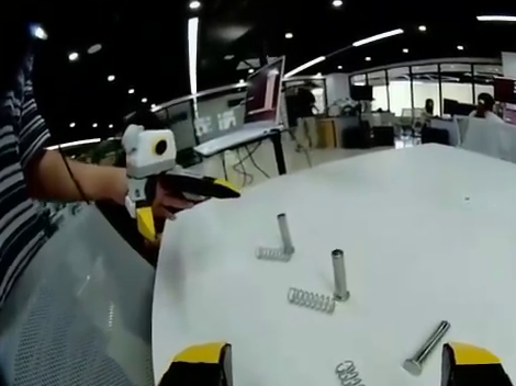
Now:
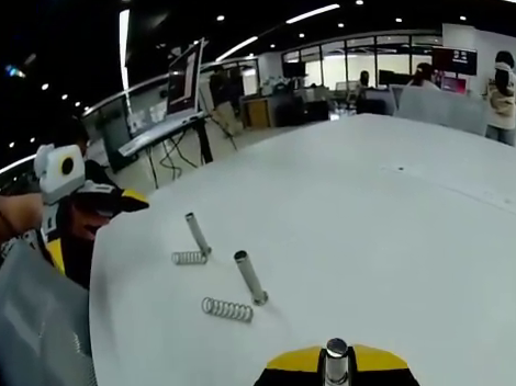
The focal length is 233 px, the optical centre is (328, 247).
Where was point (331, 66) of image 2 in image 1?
[396, 91]
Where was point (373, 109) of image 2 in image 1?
[438, 138]
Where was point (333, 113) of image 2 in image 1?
[398, 139]
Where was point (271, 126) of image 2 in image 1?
[338, 147]
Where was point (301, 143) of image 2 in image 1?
[375, 166]
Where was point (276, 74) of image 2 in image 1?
[343, 95]
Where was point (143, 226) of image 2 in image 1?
[220, 221]
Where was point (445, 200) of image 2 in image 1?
[506, 230]
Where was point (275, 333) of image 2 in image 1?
[355, 326]
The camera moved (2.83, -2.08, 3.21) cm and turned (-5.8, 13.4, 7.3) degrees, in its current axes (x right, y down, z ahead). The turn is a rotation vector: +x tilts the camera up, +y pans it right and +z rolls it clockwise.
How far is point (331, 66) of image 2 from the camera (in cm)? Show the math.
Same point in image 1: (396, 91)
Lens distortion: too large to triangulate
Estimated depth ≈ 438.2 cm
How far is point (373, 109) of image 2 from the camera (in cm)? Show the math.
Same point in image 1: (438, 138)
Lens distortion: too large to triangulate
Estimated depth ≈ 401.3 cm
